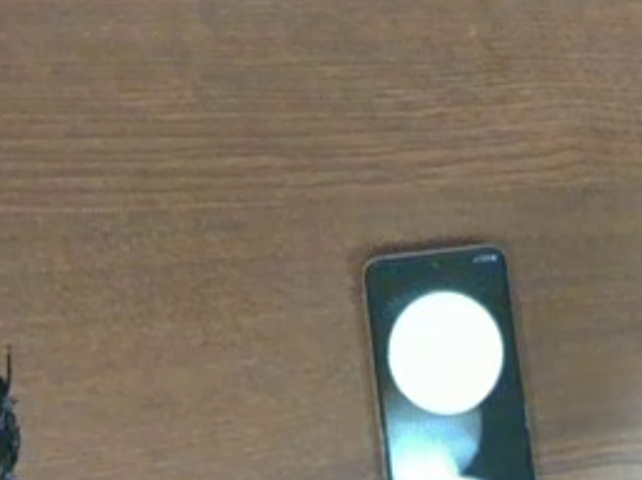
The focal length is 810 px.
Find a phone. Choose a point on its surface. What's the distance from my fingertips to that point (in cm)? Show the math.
Where the fingertips would meet: pixel (395, 453), depth ≈ 9.5 cm
Phone: pixel (448, 381), depth ≈ 38.3 cm
Forward = object depth − fingertip depth = 38.3 − 9.5 = 28.8 cm
Right of the fingertips ≈ 2.2 cm
Down from the fingertips ≈ 6.7 cm
Distance = √(forward² + right² + down²) = √(28.8² + 2.2² + 6.7²) = 29.7 cm
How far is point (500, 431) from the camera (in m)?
0.38
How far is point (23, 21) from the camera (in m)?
0.38
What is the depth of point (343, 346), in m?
0.38
